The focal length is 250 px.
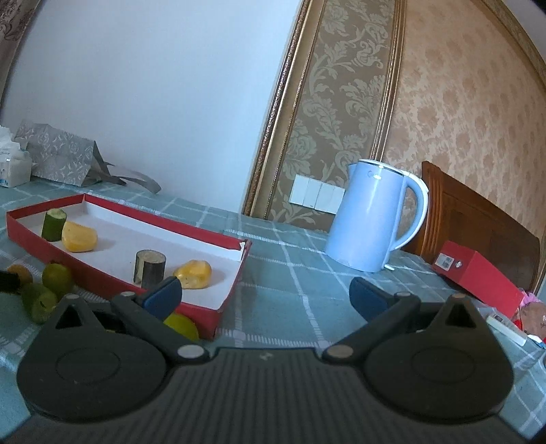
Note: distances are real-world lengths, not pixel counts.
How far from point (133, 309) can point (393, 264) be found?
0.667 meters

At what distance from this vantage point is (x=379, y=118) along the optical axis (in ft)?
2.531

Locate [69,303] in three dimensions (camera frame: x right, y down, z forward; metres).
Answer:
(-0.069, 0.030, 0.066)

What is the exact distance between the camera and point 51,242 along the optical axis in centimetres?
25.0

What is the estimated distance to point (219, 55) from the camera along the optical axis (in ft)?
2.424

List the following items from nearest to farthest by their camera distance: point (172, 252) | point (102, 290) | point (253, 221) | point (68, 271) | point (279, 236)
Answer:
point (68, 271) → point (102, 290) → point (172, 252) → point (279, 236) → point (253, 221)

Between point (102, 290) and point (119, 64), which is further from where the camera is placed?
point (119, 64)

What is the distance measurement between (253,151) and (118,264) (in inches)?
25.19

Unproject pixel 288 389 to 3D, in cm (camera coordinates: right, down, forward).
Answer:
(0.5, 3.6, 4.4)

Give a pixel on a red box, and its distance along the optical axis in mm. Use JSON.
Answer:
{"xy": [478, 273], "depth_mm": 470}

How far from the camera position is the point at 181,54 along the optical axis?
0.720m

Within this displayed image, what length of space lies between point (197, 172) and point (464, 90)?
128.9 centimetres

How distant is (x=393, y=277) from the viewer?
51.6 cm

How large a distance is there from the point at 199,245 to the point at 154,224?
3.30 inches

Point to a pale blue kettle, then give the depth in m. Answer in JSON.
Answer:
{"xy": [372, 219], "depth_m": 0.510}

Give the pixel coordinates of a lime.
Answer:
[181, 326]

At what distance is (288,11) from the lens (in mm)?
722

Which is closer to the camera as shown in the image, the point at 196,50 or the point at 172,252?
the point at 172,252

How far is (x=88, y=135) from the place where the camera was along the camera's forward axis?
0.734m

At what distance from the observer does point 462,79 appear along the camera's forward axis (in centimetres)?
82.8
